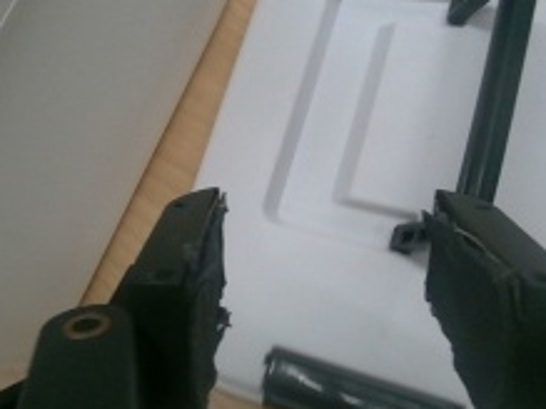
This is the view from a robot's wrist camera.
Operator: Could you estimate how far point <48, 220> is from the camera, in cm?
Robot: Point <48, 220> has a depth from the camera of 21.6 cm.
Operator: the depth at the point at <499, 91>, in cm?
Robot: The point at <499, 91> sits 16.8 cm from the camera.
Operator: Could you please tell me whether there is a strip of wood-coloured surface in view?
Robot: Yes, a strip of light wood-coloured surface is visible.
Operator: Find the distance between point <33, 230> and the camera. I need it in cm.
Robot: The range from the camera to point <33, 230> is 21.1 cm.
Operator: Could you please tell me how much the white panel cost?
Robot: I'm sorry, but I can't tell its price from the photo.
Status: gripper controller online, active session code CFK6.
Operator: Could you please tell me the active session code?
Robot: It is CFK6.
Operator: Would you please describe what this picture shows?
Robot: Two dark, worn gripper fingers are held above a white panel with recessed outlines, with dark bar-like parts on or near it and a light wood-coloured surface beside it.
